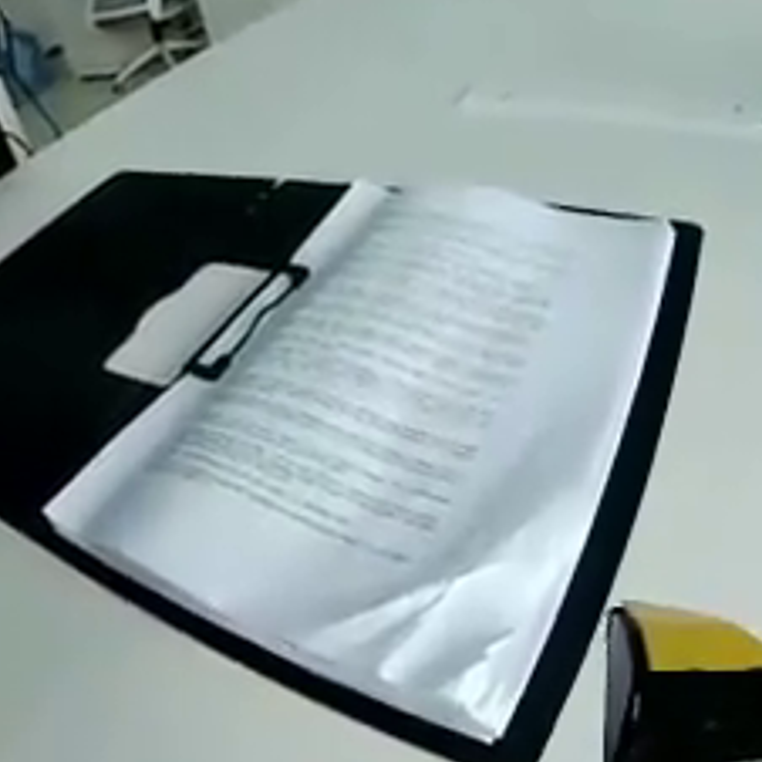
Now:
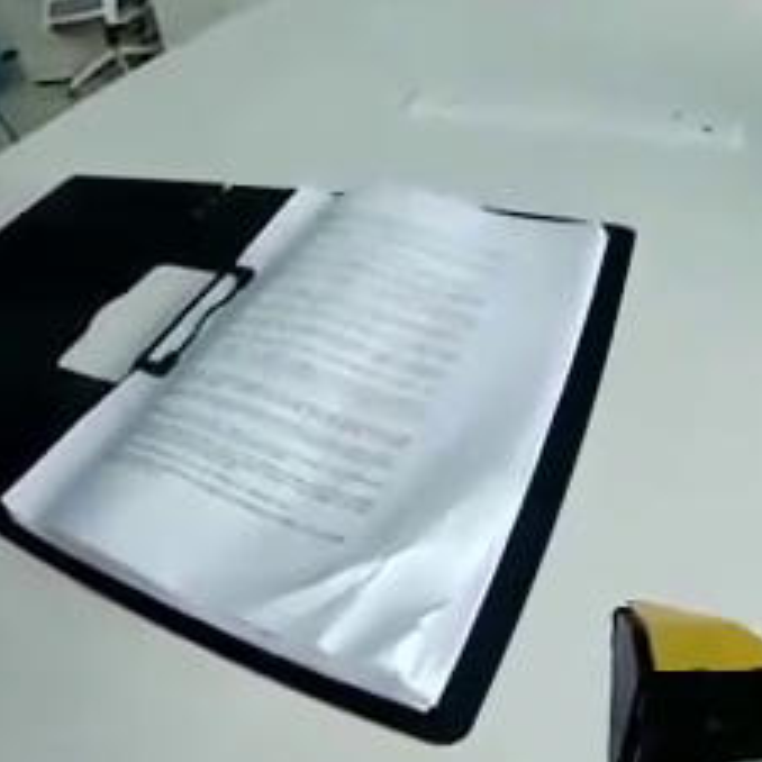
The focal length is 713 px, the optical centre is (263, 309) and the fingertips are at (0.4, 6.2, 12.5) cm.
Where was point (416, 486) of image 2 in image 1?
[482, 502]
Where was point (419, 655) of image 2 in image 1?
[486, 686]
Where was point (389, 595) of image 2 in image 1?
[454, 620]
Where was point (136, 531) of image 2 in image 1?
[185, 546]
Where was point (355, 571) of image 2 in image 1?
[419, 594]
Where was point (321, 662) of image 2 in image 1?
[383, 691]
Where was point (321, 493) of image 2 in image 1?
[384, 509]
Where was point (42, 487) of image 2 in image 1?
[86, 497]
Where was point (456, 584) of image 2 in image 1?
[525, 610]
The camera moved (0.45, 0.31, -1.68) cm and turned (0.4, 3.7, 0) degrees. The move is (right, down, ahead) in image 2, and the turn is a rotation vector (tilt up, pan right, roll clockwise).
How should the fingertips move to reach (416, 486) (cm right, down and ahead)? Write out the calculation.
Same point in image 1: (482, 502)
Lens distortion: too large to triangulate
Depth ~ 26.9 cm
Right of the camera ~ 6.0 cm
Down from the camera ~ 6.9 cm
From the fingertips = (right, down, depth) - fingertips = (6.0, 6.9, 26.9) - (0.4, 6.2, 12.5) = (5.6, 0.7, 14.4) cm
If I closed now, would that point be between the fingertips? no
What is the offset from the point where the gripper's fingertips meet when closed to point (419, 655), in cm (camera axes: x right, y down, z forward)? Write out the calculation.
Same point in image 1: (486, 686)
Lens distortion: too large to triangulate
Depth ~ 21.1 cm
Right of the camera ~ 5.1 cm
Down from the camera ~ 11.4 cm
From the fingertips = (right, down, depth) - fingertips = (5.1, 11.4, 21.1) - (0.4, 6.2, 12.5) = (4.7, 5.2, 8.6) cm
If I closed now, would that point be between the fingertips? no
